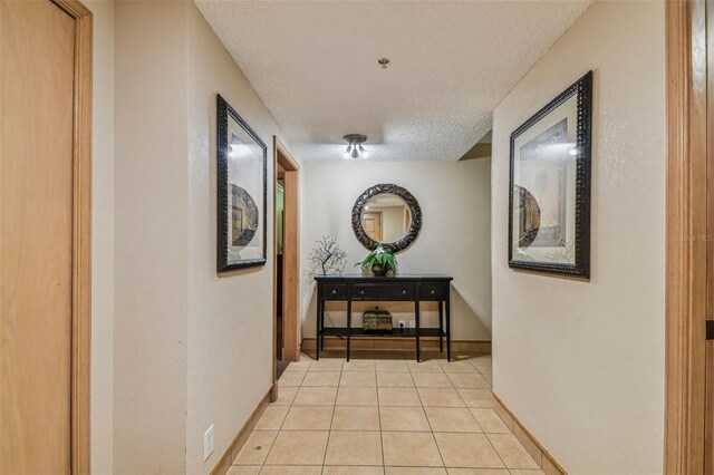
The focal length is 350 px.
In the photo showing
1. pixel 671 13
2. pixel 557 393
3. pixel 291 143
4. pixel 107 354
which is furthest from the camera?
pixel 291 143

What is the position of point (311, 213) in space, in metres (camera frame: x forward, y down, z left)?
(4.13, -0.28, 0.53)

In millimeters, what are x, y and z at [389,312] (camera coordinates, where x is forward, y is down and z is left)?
(4051, 862, -377)

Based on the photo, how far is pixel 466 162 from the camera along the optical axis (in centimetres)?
409

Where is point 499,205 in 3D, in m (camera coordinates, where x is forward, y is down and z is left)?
(2.52, -0.23, -1.01)

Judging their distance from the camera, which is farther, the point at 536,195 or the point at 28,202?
the point at 536,195

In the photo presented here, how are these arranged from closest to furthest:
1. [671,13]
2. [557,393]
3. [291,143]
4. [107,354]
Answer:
[671,13] < [107,354] < [557,393] < [291,143]

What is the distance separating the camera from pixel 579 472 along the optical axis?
60.6 inches

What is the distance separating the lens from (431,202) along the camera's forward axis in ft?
13.4

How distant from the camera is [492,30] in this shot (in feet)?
5.37

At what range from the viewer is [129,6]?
143 centimetres

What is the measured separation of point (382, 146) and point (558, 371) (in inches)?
96.9

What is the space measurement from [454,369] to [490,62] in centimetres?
270

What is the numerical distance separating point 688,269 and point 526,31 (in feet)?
4.03

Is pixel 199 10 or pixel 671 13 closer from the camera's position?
pixel 671 13

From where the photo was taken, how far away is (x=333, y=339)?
13.4ft

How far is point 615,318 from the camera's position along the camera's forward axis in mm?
1315

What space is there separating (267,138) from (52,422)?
6.40 ft

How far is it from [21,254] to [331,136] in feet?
8.02

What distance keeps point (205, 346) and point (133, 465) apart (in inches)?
19.9

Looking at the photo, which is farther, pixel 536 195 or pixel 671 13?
pixel 536 195

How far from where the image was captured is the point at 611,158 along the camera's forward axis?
1.34 metres

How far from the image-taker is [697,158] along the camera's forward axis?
1.05 m
